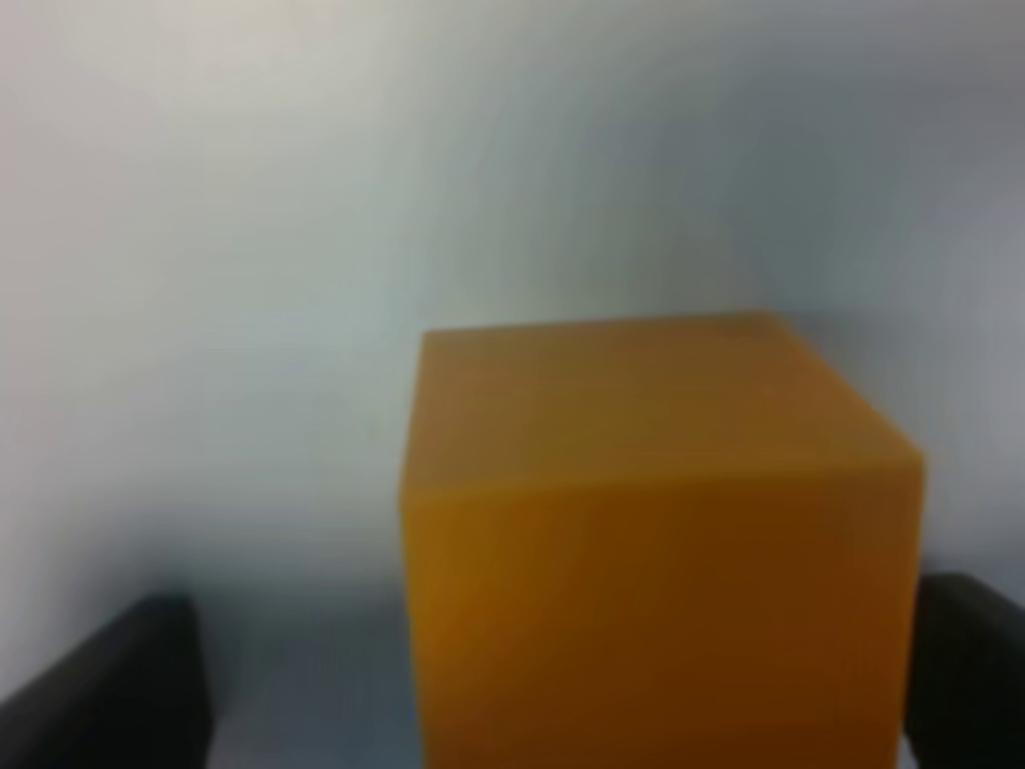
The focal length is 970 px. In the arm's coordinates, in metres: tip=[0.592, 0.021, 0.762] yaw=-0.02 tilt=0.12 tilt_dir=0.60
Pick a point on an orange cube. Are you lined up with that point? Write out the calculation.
Orange cube: pixel (657, 545)
Spot straight below the gripper: (536, 628)
Gap right in the picture ≈ 0.006 m
Gap up in the picture ≈ 0.026 m
Picture right, in the arm's axes = (cos(yaw), sin(yaw)) = (cos(-0.02), sin(-0.02)) = (1.000, -0.020)
Picture up, in the arm's axes = (-sin(yaw), cos(yaw)) = (0.020, 1.000)
Move = gap right × picture right + gap up × picture up = 0.006 × (1.000, -0.020) + 0.026 × (0.020, 1.000) = (0.007, 0.026) m
Goal = tip + move = (0.592, 0.021) + (0.007, 0.026) = (0.599, 0.047) m
Length of the move = √(0.007² + 0.026²) = 0.027 m
Lined up (within 0.02 m)? 0.027 ≥ 0.02, so no
